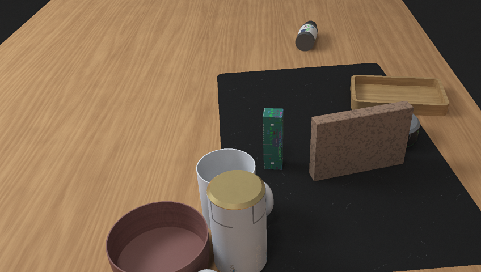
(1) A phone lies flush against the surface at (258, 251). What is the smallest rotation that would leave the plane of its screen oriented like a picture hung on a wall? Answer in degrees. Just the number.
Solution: 0
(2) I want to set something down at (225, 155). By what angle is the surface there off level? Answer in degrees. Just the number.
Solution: 90
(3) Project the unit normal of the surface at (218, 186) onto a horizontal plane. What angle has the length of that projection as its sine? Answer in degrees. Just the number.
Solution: 0
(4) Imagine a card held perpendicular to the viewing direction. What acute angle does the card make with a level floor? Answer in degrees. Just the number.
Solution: 55
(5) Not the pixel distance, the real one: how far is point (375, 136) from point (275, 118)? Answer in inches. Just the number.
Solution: 5.9
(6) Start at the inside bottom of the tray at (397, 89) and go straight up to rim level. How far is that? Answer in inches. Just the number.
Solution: 0.7
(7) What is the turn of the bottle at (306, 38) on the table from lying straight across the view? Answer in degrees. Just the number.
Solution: 75
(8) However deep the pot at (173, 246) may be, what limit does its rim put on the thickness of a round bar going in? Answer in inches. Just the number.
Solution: 4.7
